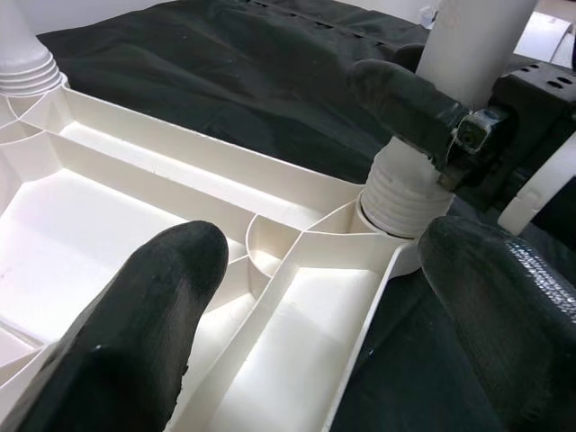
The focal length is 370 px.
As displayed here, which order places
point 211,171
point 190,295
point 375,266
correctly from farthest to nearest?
point 211,171 > point 375,266 > point 190,295

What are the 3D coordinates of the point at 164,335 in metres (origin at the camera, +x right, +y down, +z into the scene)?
(-0.022, 0.021, 0.064)

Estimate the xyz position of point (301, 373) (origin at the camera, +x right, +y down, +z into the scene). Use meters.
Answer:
(0.004, 0.074, 0.171)

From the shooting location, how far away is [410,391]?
167 millimetres

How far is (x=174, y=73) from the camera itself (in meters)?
0.37

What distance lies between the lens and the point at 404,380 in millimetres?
172

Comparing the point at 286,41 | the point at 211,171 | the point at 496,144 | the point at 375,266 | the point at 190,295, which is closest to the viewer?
the point at 190,295

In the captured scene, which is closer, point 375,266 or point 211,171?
point 375,266

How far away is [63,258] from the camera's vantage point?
0.21 metres

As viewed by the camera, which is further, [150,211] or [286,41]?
[286,41]

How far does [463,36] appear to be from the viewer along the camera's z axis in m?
0.14

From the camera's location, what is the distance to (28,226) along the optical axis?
0.758 feet

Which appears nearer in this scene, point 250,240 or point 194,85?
point 250,240

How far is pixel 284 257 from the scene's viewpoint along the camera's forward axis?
198 millimetres

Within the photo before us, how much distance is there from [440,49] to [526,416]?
5.46 inches

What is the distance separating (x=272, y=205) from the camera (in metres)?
0.25

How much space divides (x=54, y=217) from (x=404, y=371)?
0.754 feet

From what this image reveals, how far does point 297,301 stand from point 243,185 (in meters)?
0.10

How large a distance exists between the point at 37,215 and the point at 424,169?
0.783ft

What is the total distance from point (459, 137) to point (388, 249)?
8.1 centimetres

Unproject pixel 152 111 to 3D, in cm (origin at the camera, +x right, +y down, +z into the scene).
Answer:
(-12.1, -9.1, 31.8)

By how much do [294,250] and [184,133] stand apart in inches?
5.10

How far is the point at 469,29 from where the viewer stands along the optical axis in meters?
0.14
